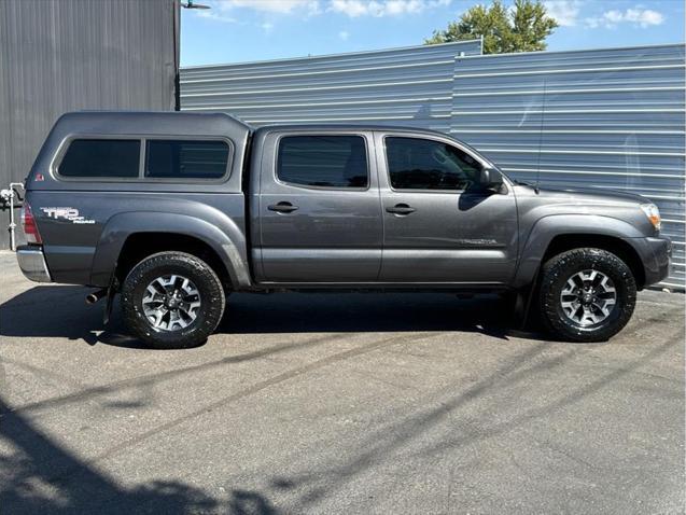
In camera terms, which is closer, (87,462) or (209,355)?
(87,462)

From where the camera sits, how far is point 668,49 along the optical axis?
8.56m

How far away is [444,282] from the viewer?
601 centimetres

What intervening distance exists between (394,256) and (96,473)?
124 inches

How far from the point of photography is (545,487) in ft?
11.3

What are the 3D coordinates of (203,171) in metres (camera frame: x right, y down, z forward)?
(-1.24, -0.76, 5.83)

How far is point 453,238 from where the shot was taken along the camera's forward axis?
588 centimetres

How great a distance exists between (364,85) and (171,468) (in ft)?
29.4

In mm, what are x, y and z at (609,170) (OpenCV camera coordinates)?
(3685, -1201, 9151)

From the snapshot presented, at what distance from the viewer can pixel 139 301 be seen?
5.73m

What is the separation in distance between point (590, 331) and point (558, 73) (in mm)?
4741

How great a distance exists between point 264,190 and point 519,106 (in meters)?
5.47

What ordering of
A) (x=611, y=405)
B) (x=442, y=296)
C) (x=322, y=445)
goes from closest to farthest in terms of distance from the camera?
(x=322, y=445) < (x=611, y=405) < (x=442, y=296)

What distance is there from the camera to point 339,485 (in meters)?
3.46

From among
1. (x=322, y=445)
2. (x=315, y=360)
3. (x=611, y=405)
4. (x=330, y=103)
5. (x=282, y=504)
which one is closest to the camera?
(x=282, y=504)

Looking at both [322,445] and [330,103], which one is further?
[330,103]

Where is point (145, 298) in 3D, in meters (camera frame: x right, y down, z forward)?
(-1.72, 0.36, 5.75)

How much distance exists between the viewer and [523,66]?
9682 mm

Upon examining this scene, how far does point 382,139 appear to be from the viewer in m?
5.98

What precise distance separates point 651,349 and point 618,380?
112 centimetres

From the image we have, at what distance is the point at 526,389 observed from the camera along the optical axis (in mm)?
4892

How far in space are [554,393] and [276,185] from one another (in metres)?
2.84

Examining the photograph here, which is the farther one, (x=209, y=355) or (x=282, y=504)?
(x=209, y=355)
